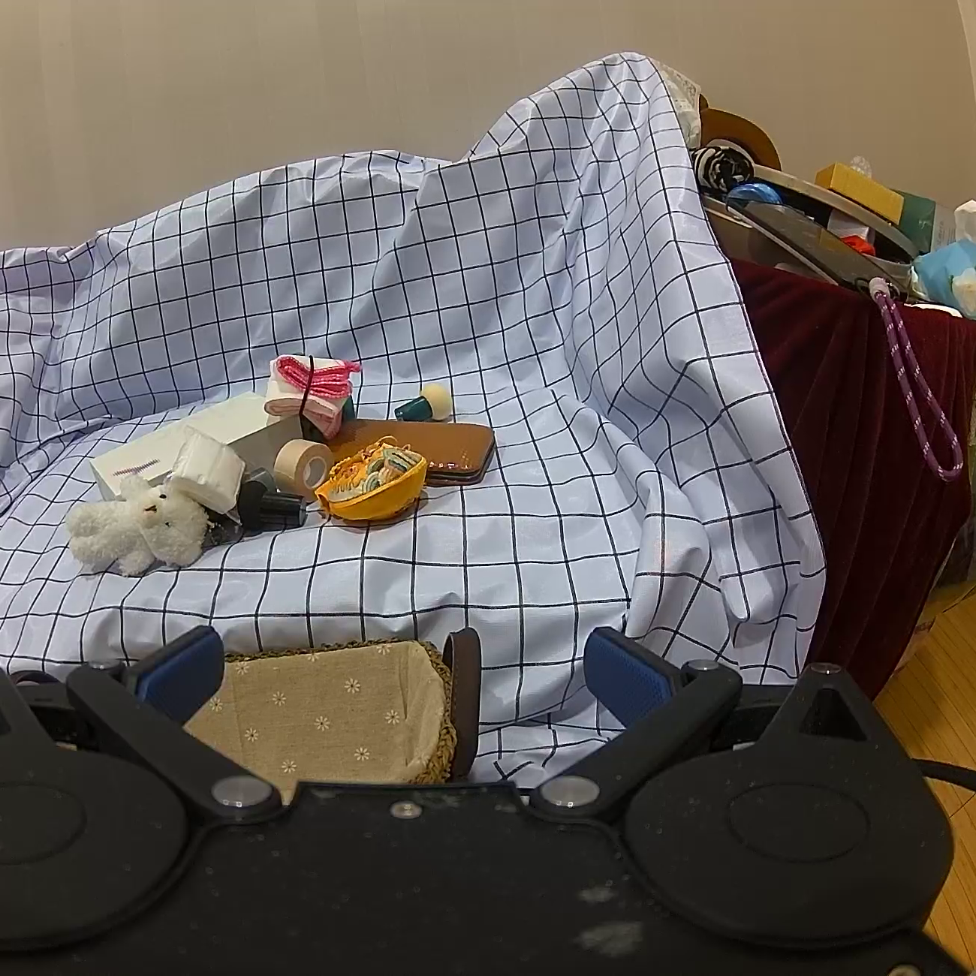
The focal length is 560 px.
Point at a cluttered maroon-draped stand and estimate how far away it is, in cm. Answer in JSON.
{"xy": [861, 421], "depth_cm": 26.0}
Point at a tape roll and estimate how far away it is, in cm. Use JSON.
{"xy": [303, 464], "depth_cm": 43.9}
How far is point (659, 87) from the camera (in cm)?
48.6
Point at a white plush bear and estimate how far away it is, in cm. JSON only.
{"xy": [137, 530], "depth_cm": 37.6}
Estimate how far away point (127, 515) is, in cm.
37.7
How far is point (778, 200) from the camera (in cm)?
37.6
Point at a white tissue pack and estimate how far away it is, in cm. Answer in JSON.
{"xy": [208, 470], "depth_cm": 39.6}
